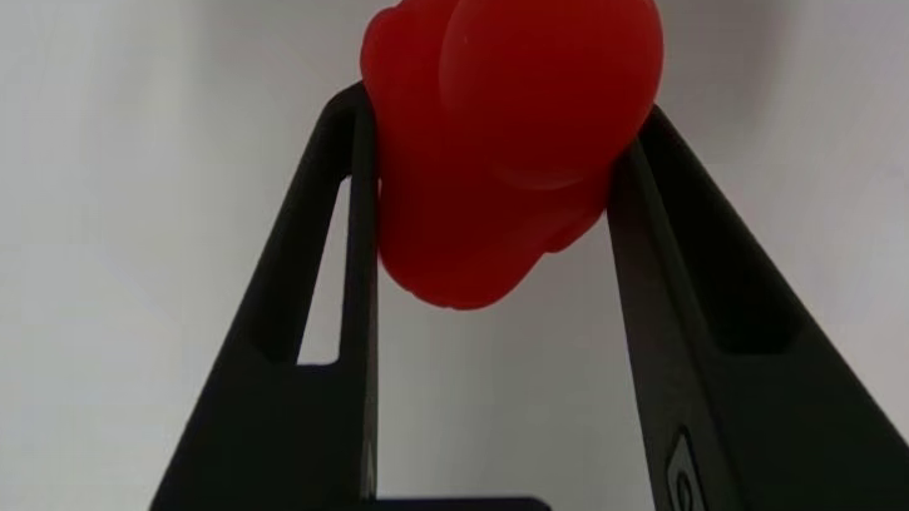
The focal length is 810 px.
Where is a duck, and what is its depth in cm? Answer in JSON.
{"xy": [512, 103], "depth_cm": 9.4}
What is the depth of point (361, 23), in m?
0.153
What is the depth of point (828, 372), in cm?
7.2
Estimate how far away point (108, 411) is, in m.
0.168
